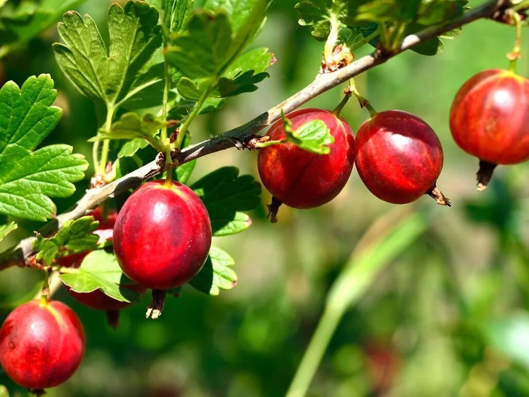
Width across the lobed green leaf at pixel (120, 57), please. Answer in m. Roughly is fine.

0.02m

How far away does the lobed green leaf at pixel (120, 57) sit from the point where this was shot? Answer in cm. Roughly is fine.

19cm

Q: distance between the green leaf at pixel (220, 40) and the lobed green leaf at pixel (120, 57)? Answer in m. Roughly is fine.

0.04m

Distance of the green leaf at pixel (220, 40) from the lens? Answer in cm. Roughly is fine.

16cm

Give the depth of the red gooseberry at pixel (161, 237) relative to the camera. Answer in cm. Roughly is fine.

17cm

